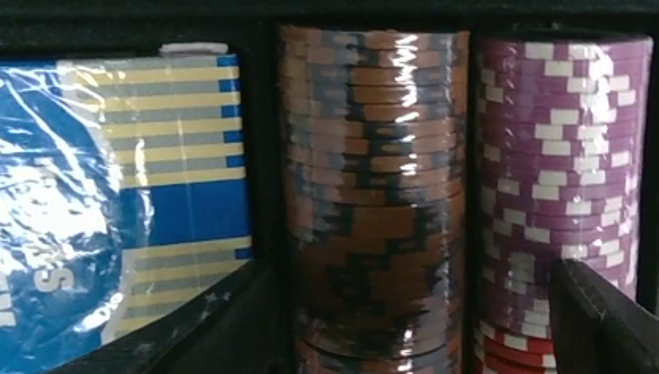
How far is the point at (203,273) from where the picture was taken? ~15.3 centimetres.
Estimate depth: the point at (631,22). ~14.4 centimetres.
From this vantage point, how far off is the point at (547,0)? ~13.3 centimetres.
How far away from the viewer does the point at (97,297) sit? ~15.1 centimetres.
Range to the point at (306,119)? ~13.7 centimetres.
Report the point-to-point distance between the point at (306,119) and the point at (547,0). ~5.4 centimetres.
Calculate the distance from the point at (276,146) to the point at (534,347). ~7.4 centimetres.
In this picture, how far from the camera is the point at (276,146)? ~15.0 centimetres.
